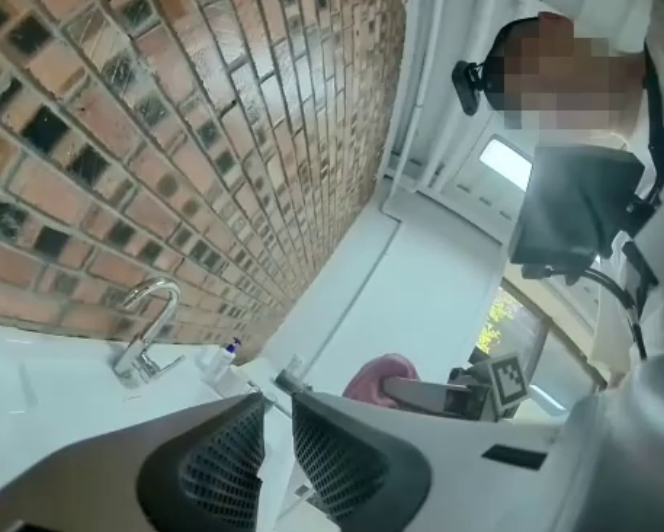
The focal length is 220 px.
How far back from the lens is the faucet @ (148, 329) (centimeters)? 34.4 cm.
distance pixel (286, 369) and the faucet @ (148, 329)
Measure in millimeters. 1189 mm.
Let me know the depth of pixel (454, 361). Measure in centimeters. 169.8 cm.
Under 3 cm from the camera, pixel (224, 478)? No.
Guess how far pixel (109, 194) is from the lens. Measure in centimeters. 21.6 cm.
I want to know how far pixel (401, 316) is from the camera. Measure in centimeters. 177.2 cm.
